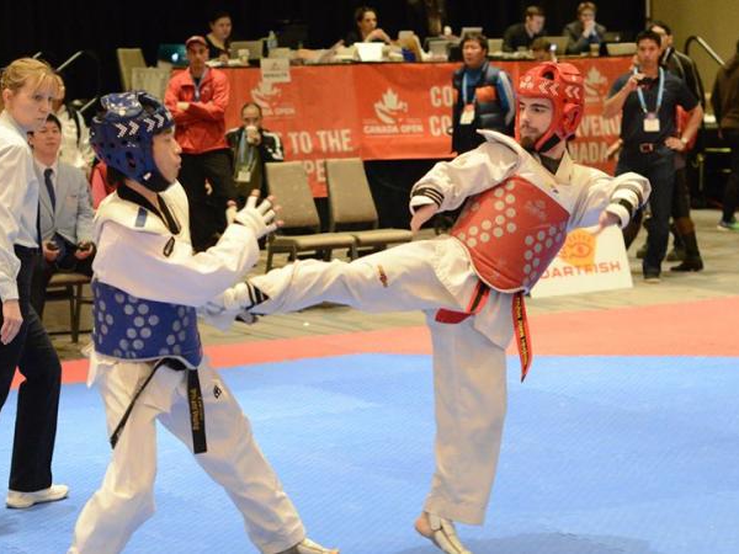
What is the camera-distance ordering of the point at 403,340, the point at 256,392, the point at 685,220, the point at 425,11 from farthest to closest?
the point at 425,11, the point at 685,220, the point at 403,340, the point at 256,392

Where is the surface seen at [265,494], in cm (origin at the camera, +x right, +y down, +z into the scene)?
(-33, 68, 443)

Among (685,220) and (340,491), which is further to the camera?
(685,220)

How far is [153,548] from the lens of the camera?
504 centimetres

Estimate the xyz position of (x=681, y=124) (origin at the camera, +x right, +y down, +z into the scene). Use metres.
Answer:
(2.72, -1.33, 12.42)

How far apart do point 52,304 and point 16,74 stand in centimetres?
475

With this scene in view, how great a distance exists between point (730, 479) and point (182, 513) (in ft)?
7.42

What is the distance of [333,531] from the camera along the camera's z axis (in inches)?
205

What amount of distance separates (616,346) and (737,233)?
245 inches

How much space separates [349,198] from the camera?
1147cm

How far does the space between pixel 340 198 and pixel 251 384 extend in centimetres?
368

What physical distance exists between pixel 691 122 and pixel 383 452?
620 cm

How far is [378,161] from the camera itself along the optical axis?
46.4ft

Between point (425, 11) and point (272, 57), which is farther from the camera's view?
point (425, 11)

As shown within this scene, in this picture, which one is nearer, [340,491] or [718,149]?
[340,491]

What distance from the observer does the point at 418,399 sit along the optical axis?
24.7 ft

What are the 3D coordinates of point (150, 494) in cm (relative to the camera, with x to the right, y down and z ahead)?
(-64, 64, 414)

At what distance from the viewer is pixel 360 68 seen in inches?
547

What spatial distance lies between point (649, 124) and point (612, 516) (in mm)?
6323

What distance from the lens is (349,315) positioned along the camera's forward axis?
10509mm

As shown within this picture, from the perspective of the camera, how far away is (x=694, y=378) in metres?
7.93

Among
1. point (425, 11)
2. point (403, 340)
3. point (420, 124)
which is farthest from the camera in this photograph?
point (425, 11)

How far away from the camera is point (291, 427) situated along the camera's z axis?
6.88 meters
